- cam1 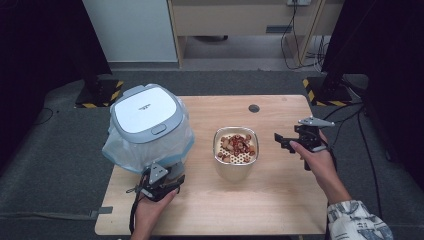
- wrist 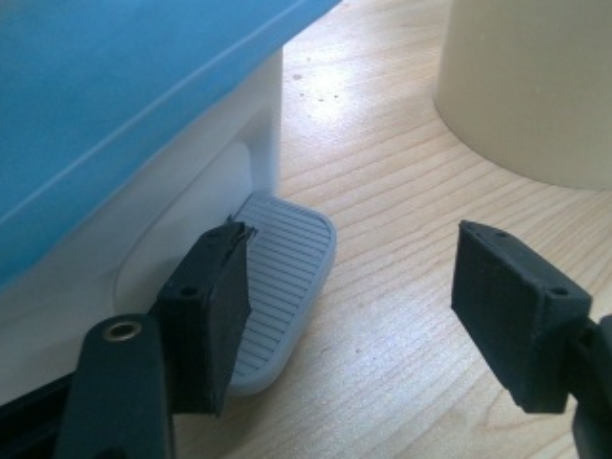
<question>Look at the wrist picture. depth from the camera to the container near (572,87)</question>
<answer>17.2 cm</answer>
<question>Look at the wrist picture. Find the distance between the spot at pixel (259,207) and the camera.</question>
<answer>15.7 cm</answer>
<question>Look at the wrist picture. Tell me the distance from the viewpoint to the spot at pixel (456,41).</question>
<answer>21.1 cm</answer>
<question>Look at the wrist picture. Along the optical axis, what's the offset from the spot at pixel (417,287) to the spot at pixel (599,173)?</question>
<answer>2.9 cm</answer>
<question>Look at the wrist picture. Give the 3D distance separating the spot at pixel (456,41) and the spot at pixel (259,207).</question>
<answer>14.0 cm</answer>
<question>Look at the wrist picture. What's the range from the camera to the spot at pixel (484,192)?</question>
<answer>20.6 cm</answer>
